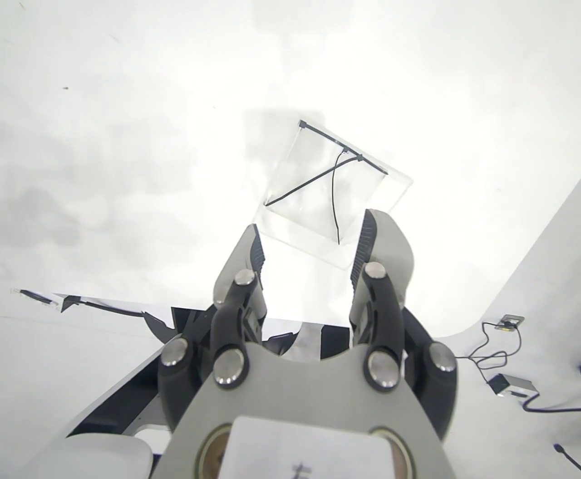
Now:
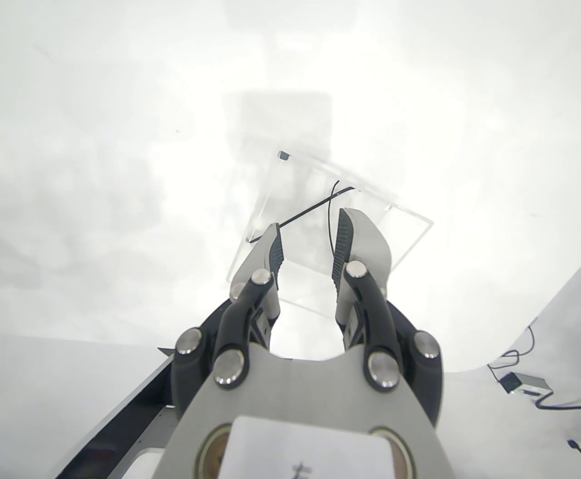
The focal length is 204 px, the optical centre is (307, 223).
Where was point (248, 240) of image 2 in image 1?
[265, 203]
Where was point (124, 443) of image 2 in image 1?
[124, 419]
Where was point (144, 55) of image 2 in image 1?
[193, 43]
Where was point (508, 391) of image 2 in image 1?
[496, 392]
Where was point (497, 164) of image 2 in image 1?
[469, 144]
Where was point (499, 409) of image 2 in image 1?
[488, 411]
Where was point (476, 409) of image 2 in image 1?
[465, 410]
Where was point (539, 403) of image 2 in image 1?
[526, 406]
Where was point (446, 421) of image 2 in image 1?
hidden
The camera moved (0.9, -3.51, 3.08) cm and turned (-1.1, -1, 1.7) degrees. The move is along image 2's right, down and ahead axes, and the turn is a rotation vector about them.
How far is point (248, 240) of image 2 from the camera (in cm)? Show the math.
In image 1: (265, 203)
Lens distortion: small
With the camera's turn undone = (265, 203) rotated by (1.1, 1, -1.7) degrees = (268, 200)
Parallax in y = 200 - 240 = -40 px
Pixels from centre = 200 - 223 = -23 px
Depth = (focal length × move down - pixels from centre × move ahead) / parallax = (204 × (-3.51) - (-23) × 3.08) / (-40) = (-716.04 - (-70.84)) / (-40) = -645.2 / (-40) = 16.1 cm
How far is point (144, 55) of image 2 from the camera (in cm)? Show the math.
In image 1: (193, 43)
Lens distortion: small
With the camera's turn undone = (193, 43) rotated by (1.1, 1, -1.7) degrees = (190, 41)
Parallax in x = 190 - 144 = 46 px
Pixels from centre = 190 - 307 = -117 px
Depth = (focal length × move right - pixels from centre × move ahead) / parallax = (204 × 0.9 - (-117) × 3.08) / 46 = (183.6 - (-360.36)) / 46 = 543.96 / 46 = 11.8 cm
